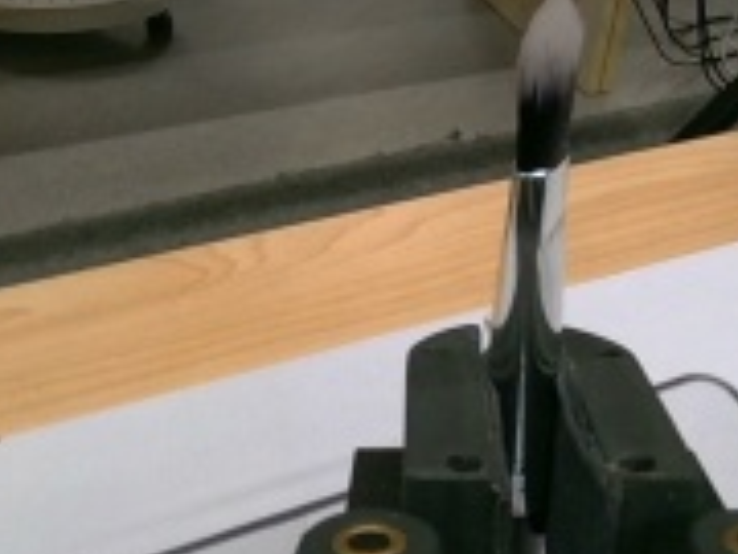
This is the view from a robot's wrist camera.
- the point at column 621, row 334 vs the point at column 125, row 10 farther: the point at column 125, row 10
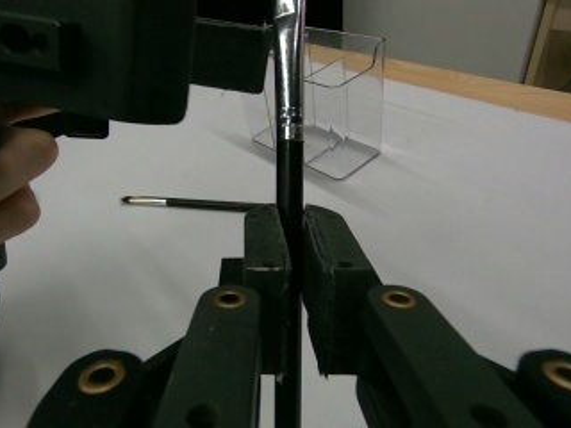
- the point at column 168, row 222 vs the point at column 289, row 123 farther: the point at column 168, row 222
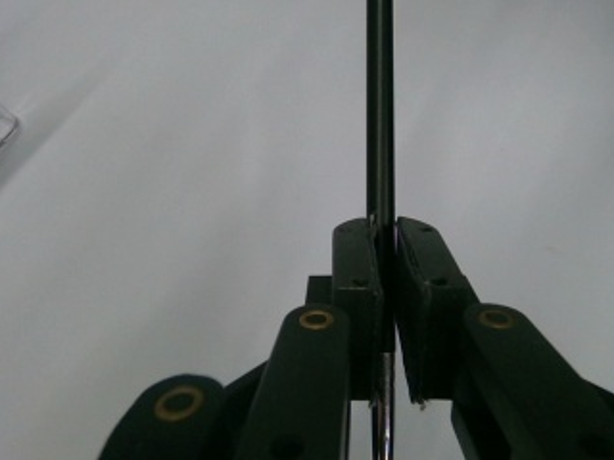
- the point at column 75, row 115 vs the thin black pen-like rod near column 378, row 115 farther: the point at column 75, row 115
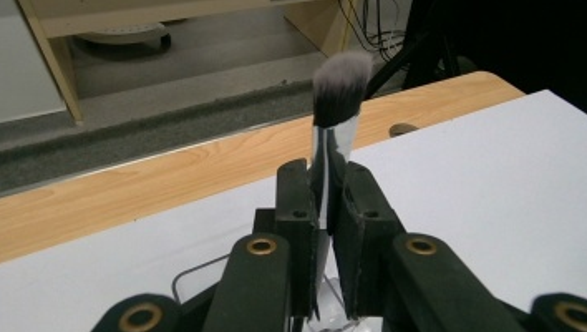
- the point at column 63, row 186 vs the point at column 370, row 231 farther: the point at column 63, row 186
